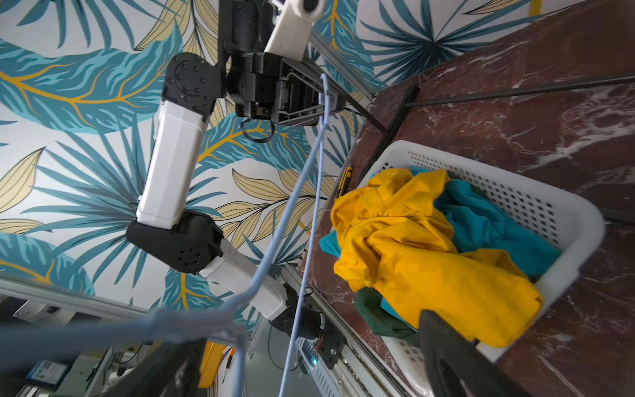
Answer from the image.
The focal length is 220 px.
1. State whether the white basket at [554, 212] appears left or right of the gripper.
right
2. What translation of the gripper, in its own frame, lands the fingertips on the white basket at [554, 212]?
Right: 27.3 cm, down: 4.1 cm, forward: 15.7 cm
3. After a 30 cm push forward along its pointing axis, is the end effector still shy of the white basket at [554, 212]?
No
